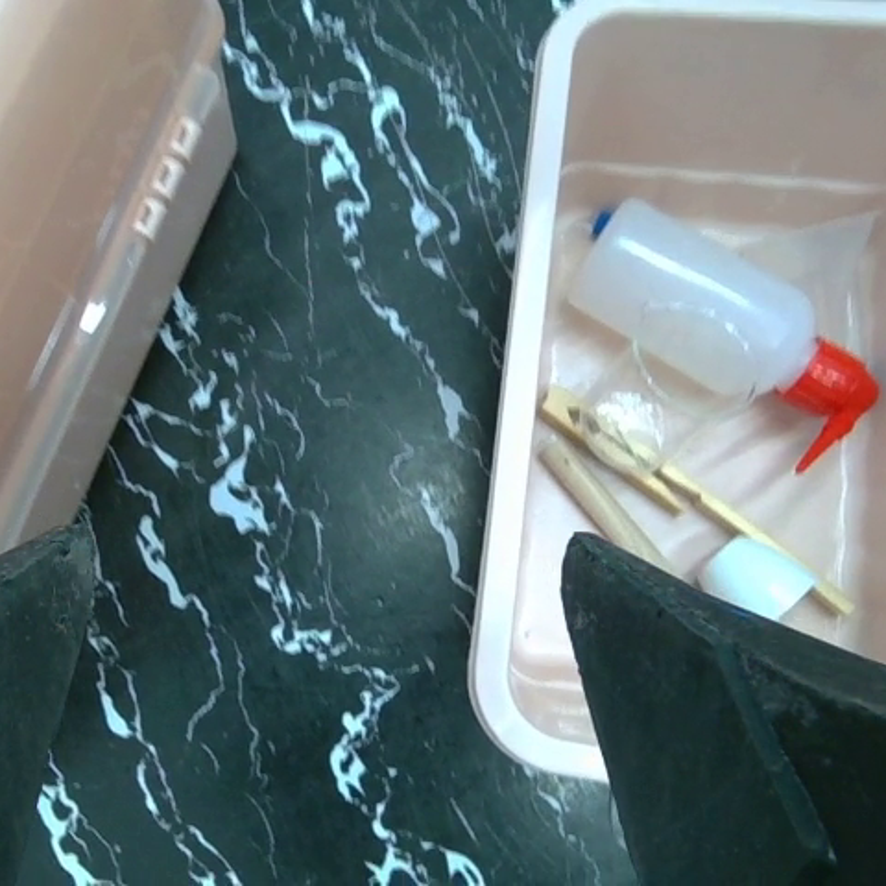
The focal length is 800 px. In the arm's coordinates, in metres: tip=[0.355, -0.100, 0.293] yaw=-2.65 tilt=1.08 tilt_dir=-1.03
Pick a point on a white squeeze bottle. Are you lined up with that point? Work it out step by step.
White squeeze bottle: at (658, 272)
Spot straight below the gripper: (378, 587)
Error right in the image: about 0.135 m
Error up in the image: about 0.143 m
Image right, in the arm's axes = (cos(yaw), sin(yaw)) = (cos(-2.65), sin(-2.65)) = (-0.882, -0.472)
Image up, in the arm's axes = (-sin(yaw), cos(yaw)) = (0.472, -0.882)
Move = error right * image right + error up * image up = 0.135 * (-0.882, -0.472) + 0.143 * (0.472, -0.882) = (-0.052, -0.190) m
Goal = tip + move = (0.355, -0.100) + (-0.052, -0.190) = (0.303, -0.290) m
Distance to move = sqrt((-0.052)^2 + (-0.190)^2) = 0.197 m
Lined up (within 0.02 m)? 0.197 >= 0.02, so no
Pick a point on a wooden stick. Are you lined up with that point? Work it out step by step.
Wooden stick: at (602, 508)
Spot straight below the gripper: (378, 587)
Error right in the image: about 0.114 m
Error up in the image: about 0.039 m
Image right, in the arm's axes = (cos(yaw), sin(yaw)) = (cos(-2.65), sin(-2.65)) = (-0.882, -0.472)
Image up, in the arm's axes = (-sin(yaw), cos(yaw)) = (0.472, -0.882)
Move = error right * image right + error up * image up = 0.114 * (-0.882, -0.472) + 0.039 * (0.472, -0.882) = (-0.082, -0.088) m
Goal = tip + move = (0.355, -0.100) + (-0.082, -0.088) = (0.273, -0.188) m
Distance to move = sqrt((-0.082)^2 + (-0.088)^2) = 0.120 m
Lined up (within 0.02 m)? 0.120 >= 0.02, so no
